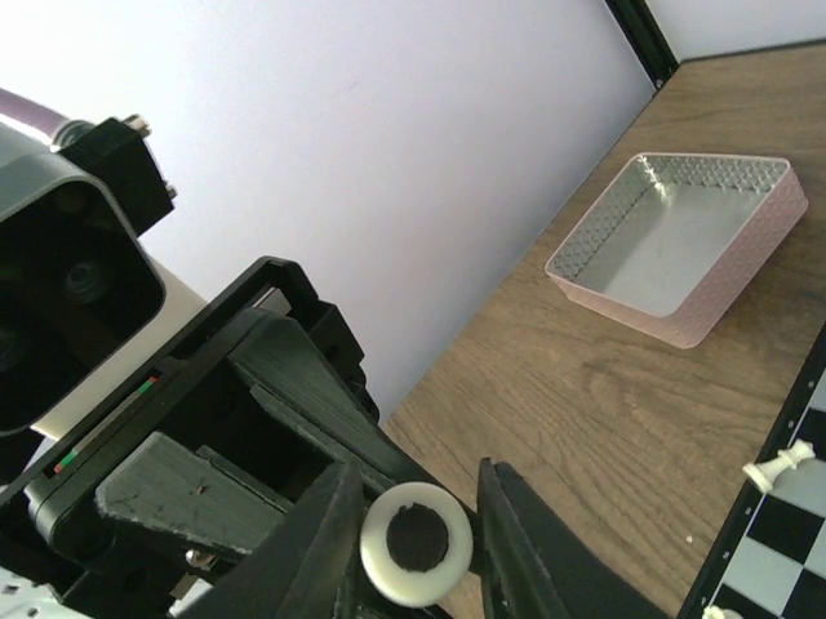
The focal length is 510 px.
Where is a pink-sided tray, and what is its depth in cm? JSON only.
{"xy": [666, 248], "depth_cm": 51.2}
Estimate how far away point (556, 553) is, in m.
0.06
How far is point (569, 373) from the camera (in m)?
0.51
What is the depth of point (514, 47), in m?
0.66
